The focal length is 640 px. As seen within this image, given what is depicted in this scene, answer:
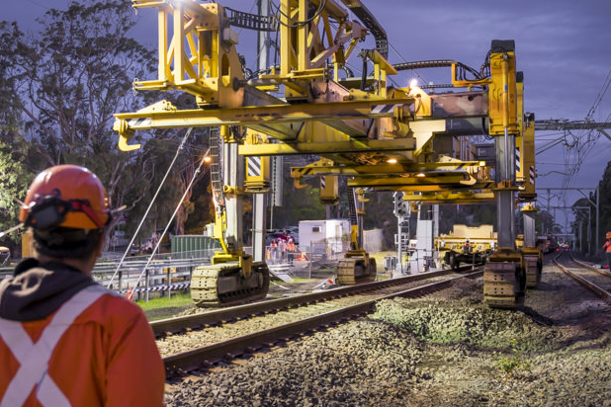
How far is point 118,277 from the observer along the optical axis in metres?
17.0

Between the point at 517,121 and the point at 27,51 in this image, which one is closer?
the point at 517,121

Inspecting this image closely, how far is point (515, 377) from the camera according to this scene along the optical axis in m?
8.51

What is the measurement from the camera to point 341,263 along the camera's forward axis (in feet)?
70.4

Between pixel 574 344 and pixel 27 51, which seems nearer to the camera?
pixel 574 344

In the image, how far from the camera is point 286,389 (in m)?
6.93

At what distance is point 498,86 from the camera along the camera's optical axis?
43.9 ft

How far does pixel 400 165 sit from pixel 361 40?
424 centimetres

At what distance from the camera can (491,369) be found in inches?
365

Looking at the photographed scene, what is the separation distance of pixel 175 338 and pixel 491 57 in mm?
8627

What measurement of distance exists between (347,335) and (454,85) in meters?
6.82

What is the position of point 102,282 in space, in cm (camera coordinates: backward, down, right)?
(-1691, 211, -546)

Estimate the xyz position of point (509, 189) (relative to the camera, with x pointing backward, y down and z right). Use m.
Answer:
(-14.17, -0.30, 4.38)

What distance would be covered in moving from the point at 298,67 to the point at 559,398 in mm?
5203

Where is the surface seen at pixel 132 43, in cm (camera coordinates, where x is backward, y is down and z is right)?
(-3540, -886, -957)

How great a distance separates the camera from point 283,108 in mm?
9225

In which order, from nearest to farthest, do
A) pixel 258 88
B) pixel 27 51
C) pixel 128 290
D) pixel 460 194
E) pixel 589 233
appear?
1. pixel 258 88
2. pixel 128 290
3. pixel 460 194
4. pixel 27 51
5. pixel 589 233

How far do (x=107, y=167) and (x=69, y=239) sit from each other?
33087 millimetres

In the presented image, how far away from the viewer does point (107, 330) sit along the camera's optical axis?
1827 mm

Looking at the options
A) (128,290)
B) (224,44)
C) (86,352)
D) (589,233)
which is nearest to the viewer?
(86,352)

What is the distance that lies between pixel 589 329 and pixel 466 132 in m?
5.65

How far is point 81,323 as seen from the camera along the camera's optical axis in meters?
1.81
